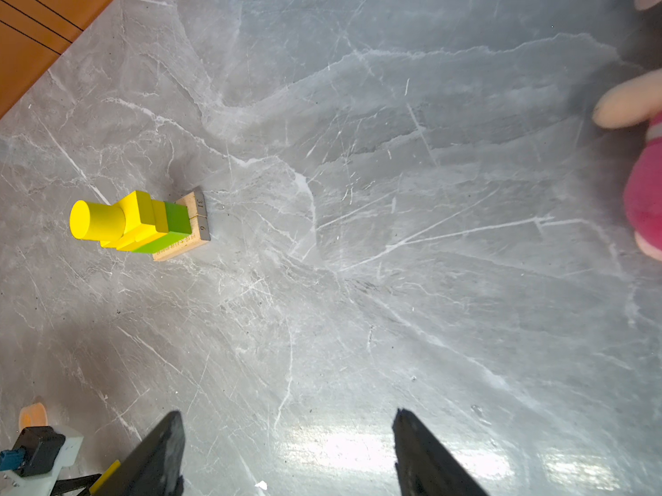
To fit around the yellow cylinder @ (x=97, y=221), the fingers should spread 2.9 cm.
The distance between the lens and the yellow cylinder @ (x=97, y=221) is 24.5 cm.
